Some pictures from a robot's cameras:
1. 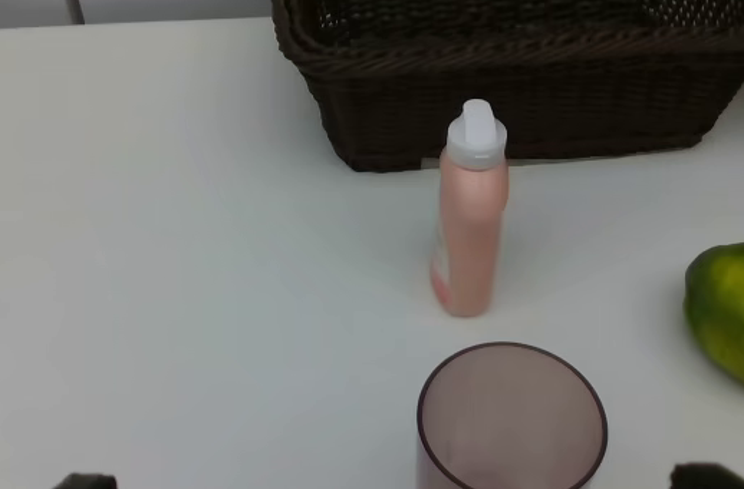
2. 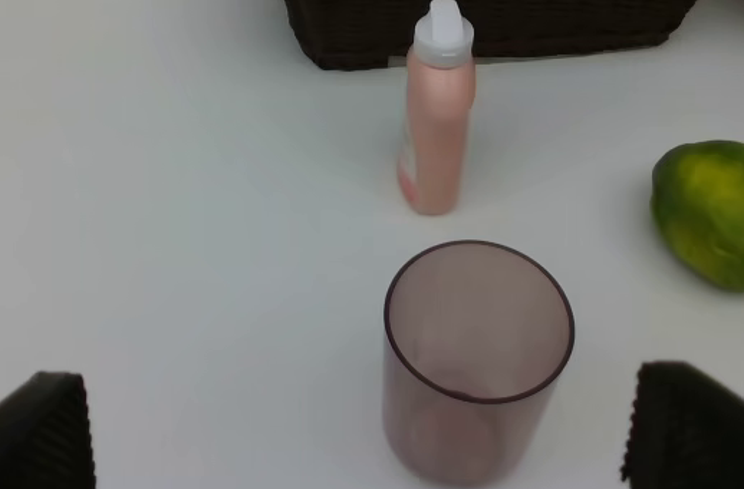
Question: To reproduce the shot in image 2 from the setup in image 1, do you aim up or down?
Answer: Down.

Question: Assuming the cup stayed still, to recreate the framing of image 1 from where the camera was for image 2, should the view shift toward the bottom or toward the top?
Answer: Toward the top.

